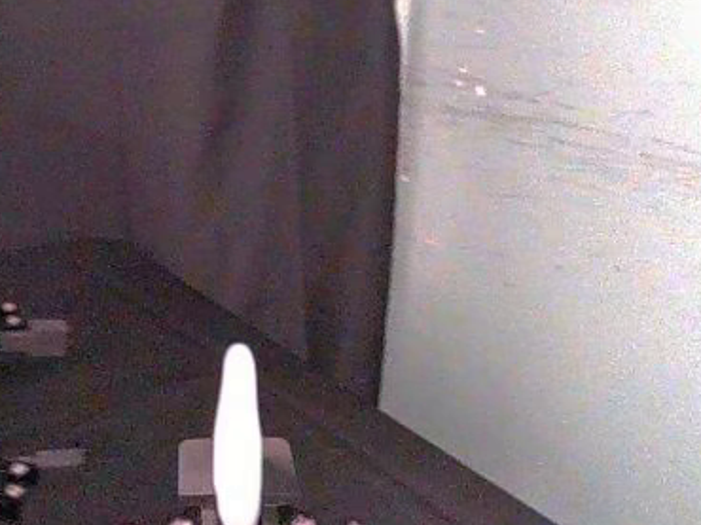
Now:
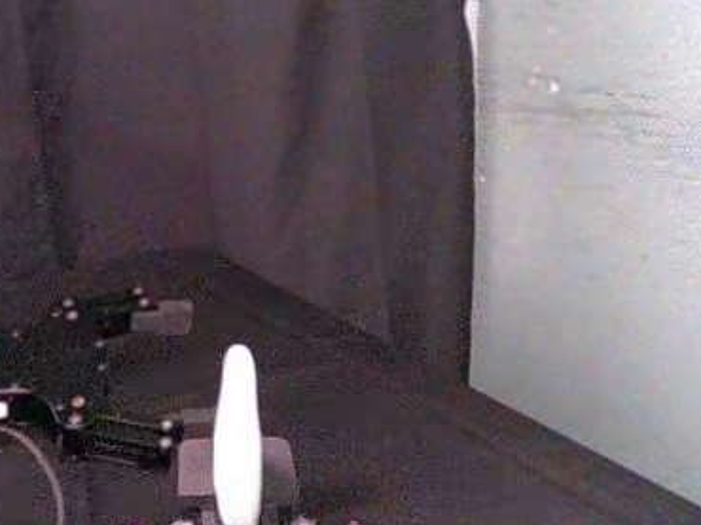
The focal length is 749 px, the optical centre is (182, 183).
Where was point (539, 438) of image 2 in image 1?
[440, 468]
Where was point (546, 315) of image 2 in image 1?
[460, 321]
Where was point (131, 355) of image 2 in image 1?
[22, 359]
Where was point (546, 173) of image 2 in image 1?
[468, 177]
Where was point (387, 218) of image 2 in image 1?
[307, 215]
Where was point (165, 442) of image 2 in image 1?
[15, 489]
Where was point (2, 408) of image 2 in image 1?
out of view
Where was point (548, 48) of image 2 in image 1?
[477, 49]
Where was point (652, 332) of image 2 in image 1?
[562, 344]
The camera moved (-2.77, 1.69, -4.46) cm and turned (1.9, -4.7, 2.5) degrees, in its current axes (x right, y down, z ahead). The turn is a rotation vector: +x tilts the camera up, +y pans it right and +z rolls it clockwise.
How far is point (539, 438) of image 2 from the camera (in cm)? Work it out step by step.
Same point in image 1: (440, 468)
Lens distortion: small
Corrected for the turn = (440, 468) rotated by (-1.9, 4.7, -2.5) degrees = (528, 493)
Parallax in y = 493 - 438 = 55 px
Pixels from centre = 493 - 183 = 310 px
Depth = (focal length · move down - pixels from centre · move ahead) / parallax = (749 · 1.69 - 310 · (-4.46)) / 55 = (1265.81 - (-1382.6)) / 55 = 2648.41 / 55 = 48.2 cm
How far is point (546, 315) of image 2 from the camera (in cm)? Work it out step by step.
Same point in image 1: (460, 321)
Lens distortion: small
Corrected for the turn = (460, 321) rotated by (-1.9, 4.7, -2.5) degrees = (541, 338)
Parallax in y = 338 - 315 = 23 px
Pixels from centre = 338 - 183 = 155 px
Depth = (focal length · move down - pixels from centre · move ahead) / parallax = (749 · 1.69 - 155 · (-4.46)) / 23 = (1265.81 - (-691.3)) / 23 = 1957.11 / 23 = 85.1 cm
